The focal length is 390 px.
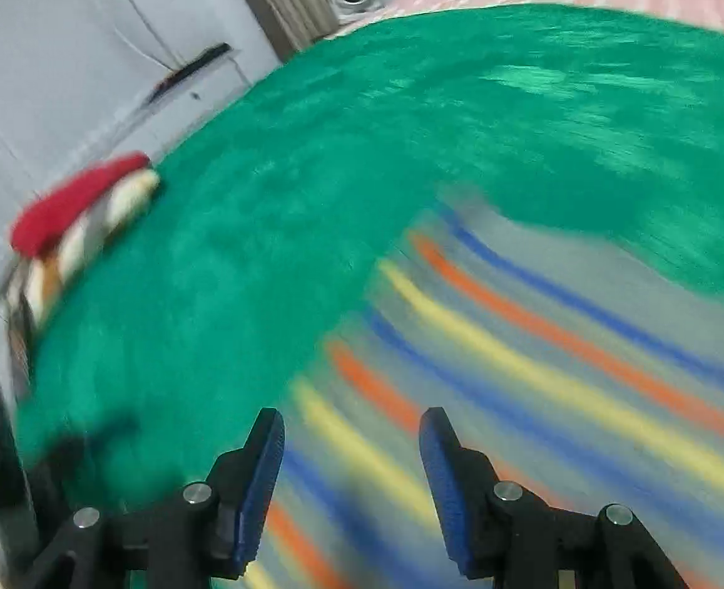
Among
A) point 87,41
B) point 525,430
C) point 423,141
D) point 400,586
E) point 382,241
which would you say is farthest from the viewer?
point 87,41

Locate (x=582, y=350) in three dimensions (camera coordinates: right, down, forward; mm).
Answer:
(113, 27, 173)

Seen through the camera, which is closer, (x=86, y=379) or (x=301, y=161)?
(x=86, y=379)

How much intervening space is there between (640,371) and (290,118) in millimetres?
583

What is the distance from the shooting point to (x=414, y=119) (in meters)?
0.401

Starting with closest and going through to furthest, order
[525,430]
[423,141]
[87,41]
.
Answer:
[525,430] → [423,141] → [87,41]

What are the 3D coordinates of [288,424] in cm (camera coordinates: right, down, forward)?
(-4.1, 7.4, 20.8)

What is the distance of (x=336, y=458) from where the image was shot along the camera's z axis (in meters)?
0.184

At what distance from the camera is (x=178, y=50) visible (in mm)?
1899

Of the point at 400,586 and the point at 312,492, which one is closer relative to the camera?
the point at 400,586

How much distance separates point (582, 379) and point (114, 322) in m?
0.448

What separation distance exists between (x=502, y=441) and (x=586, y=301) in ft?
0.300

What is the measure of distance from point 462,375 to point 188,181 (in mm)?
556

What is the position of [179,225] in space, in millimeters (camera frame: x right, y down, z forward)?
(-241, -94, 467)

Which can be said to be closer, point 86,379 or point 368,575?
point 368,575

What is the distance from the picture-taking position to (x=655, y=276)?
0.587 feet

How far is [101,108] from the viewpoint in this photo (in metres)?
1.744

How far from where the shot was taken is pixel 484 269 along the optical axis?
0.232 m

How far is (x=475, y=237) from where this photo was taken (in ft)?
0.828

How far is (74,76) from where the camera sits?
153.4 cm

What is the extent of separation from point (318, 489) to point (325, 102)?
55.6 cm

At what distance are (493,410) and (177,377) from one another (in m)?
0.233

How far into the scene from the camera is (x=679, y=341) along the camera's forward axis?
0.150 metres
